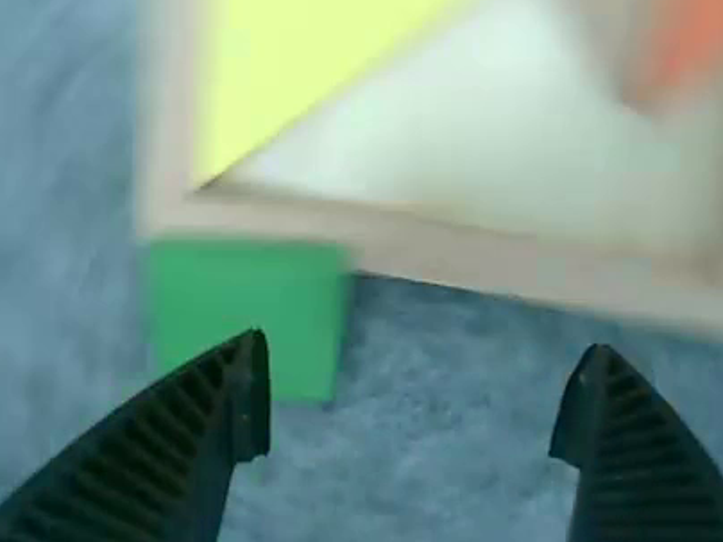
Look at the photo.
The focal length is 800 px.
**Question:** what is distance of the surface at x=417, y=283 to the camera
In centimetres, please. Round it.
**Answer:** approx. 17 centimetres

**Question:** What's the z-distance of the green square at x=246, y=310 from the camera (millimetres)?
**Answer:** approx. 154 millimetres

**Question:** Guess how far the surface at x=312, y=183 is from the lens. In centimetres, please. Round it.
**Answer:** approx. 16 centimetres

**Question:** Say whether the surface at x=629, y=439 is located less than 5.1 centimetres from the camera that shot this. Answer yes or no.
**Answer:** no

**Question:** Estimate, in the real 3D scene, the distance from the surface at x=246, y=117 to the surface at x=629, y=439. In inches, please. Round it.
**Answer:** approx. 3 inches

